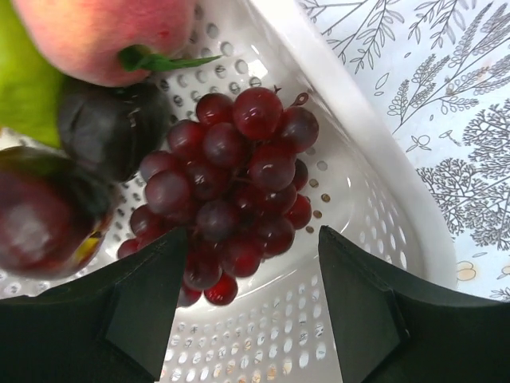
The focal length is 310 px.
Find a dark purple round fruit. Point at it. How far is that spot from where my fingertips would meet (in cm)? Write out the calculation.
Where the fingertips would meet: at (252, 235), depth ≈ 14.9 cm
Dark purple round fruit: at (112, 128), depth ≈ 14.7 cm
Forward = object depth − fingertip depth = 14.7 − 14.9 = -0.2 cm
Right of the fingertips ≈ -6.6 cm
Down from the fingertips ≈ -5.0 cm
Distance = √(forward² + right² + down²) = √((-0.2)² + (-6.6)² + (-5.0)²) = 8.3 cm
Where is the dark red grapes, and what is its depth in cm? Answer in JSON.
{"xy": [232, 176], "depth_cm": 15.5}
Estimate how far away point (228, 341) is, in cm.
21.7
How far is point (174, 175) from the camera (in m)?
0.141
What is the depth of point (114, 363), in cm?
7.5
